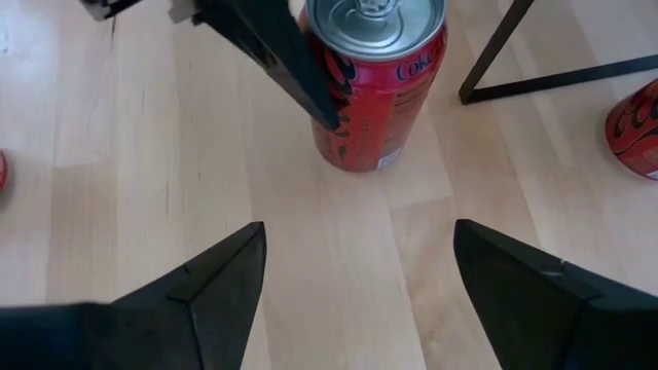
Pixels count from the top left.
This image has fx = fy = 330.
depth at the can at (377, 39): 12.6 cm.
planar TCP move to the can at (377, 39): Right by 0.9 cm, up by 6.3 cm.
